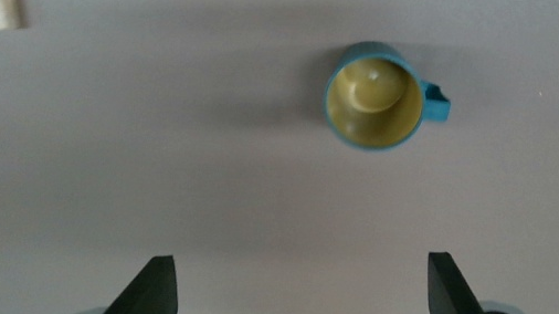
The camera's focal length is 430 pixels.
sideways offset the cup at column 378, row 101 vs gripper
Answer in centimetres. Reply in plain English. The side-to-side move that centers the gripper on the cup at column 378, row 101 is 6.2 centimetres to the right.
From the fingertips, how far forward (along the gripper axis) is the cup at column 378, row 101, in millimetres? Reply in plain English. In the pointing direction, the distance still to close between the jaws and the cup at column 378, row 101 is 282 millimetres.
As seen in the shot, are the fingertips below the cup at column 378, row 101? Yes.
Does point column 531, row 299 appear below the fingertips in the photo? Yes.
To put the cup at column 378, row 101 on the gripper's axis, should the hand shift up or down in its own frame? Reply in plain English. In the gripper frame, pointing straight at the cup at column 378, row 101 requires the gripper to move up.
